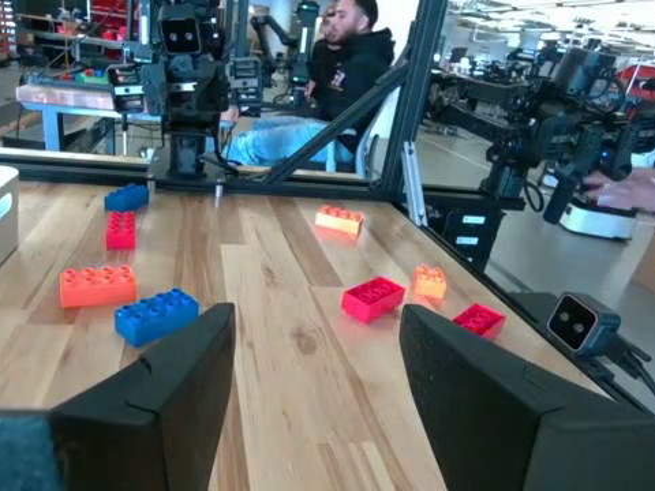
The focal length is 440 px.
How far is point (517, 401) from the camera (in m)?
0.06
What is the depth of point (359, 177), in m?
0.84
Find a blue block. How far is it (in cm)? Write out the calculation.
Location: (160, 314)
Edge pixels: (118, 331), (194, 301)
Apparent size = √((194 − 118)² + (331 − 301)²) = 82 px
True size ≈ 6.7 cm
Distance from the camera = focal length × true size / apparent size = 440 × 6.7 / 82 = 36.0 cm
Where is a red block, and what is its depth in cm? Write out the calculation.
Location: (374, 298)
Edge pixels: (366, 284), (381, 315)
Apparent size = √((381 − 366)² + (315 − 284)²) = 34 px
True size ≈ 3.4 cm
Distance from the camera = focal length × true size / apparent size = 440 × 3.4 / 34 = 44.0 cm
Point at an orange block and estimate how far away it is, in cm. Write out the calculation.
Location: (93, 287)
Edge pixels: (96, 270), (99, 305)
Apparent size = √((99 − 96)² + (305 − 270)²) = 35 px
True size ≈ 3.3 cm
Distance from the camera = focal length × true size / apparent size = 440 × 3.3 / 35 = 41.5 cm
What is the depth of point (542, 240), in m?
3.21
